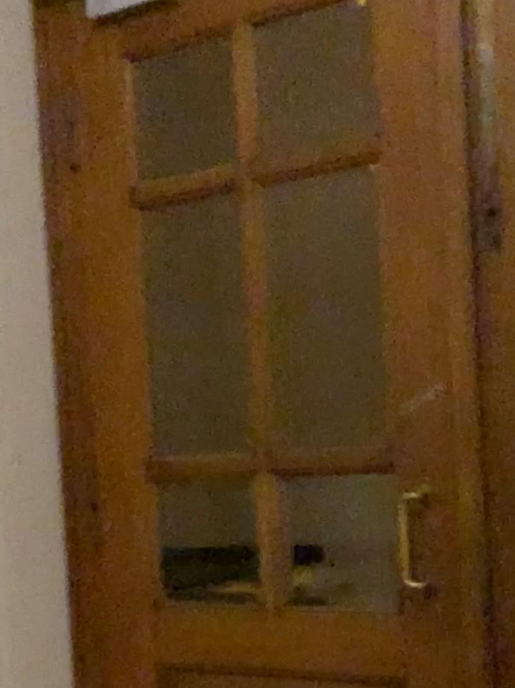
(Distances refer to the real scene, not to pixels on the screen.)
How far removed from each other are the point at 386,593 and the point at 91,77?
1614 mm

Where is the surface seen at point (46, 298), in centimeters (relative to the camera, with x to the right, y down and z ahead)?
(-57, -12, 328)

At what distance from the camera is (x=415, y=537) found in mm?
2708

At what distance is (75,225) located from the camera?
3.31 m

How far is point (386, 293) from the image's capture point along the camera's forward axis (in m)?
2.73

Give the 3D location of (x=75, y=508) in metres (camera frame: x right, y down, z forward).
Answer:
(-0.49, 0.44, 3.25)

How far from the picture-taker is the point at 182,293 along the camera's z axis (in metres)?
3.14

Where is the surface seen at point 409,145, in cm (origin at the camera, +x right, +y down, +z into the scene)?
(34, -43, 275)

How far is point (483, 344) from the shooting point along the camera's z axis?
2632mm

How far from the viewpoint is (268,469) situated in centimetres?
285

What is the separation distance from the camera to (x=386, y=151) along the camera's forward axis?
2.75 metres

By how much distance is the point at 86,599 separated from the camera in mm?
3197

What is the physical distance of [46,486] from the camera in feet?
10.6
